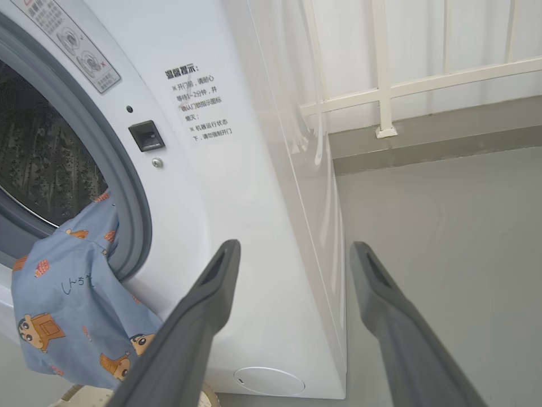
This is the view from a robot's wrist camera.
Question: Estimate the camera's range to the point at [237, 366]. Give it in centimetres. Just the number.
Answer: 36

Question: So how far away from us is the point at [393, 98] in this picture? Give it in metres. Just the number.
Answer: 0.77

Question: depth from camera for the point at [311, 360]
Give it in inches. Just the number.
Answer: 12

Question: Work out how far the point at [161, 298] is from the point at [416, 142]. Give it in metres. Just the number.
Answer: 0.70

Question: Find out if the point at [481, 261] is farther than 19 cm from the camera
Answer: Yes.

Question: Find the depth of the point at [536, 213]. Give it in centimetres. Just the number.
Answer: 51

